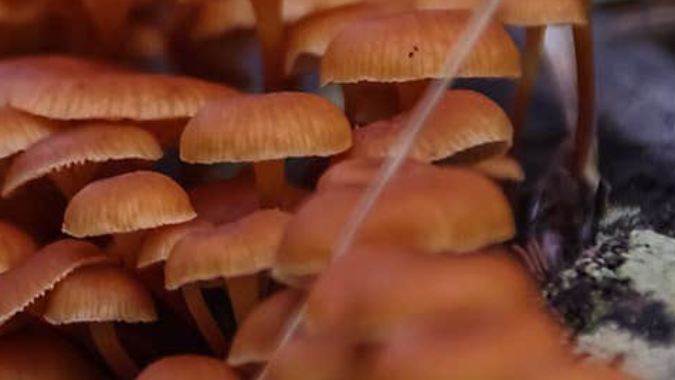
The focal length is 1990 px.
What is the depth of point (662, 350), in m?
0.140
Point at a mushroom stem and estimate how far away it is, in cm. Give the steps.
Position in the image: (583, 99)
Edge pixels: (580, 177), (584, 24)
Size in the image = √((584 - 580)² + (177 - 24)²) = 153 px
True size ≈ 1.2 cm
Depth = focal length × true size / size in the image = 1990 × 1.2 / 153 = 15.6 cm
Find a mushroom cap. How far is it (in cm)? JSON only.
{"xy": [90, 91], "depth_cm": 14.6}
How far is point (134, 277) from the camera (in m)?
0.143
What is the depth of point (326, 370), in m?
0.120
